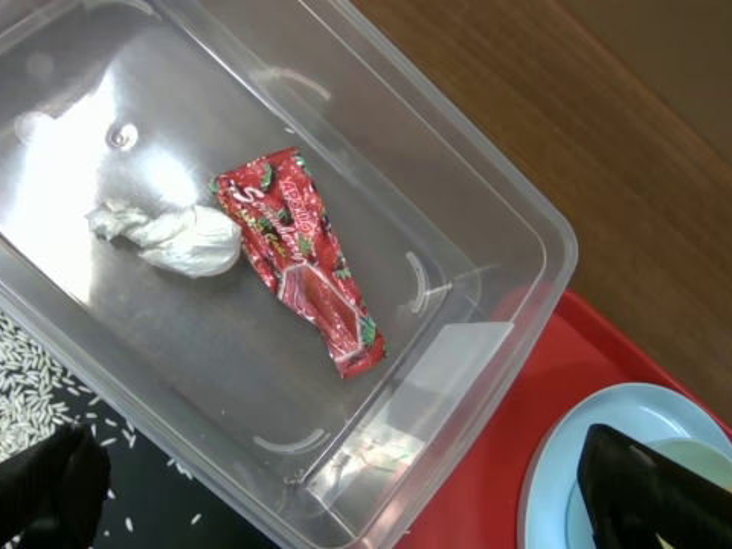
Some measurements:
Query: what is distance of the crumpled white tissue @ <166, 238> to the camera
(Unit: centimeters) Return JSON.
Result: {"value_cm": 24.7}
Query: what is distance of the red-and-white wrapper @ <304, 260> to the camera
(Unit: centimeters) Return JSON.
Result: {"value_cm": 28.3}
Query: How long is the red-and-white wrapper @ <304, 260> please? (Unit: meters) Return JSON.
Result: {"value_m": 0.135}
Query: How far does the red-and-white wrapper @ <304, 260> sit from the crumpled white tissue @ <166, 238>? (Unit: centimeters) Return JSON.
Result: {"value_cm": 7.5}
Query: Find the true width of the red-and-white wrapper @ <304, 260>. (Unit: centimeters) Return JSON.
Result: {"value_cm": 4.6}
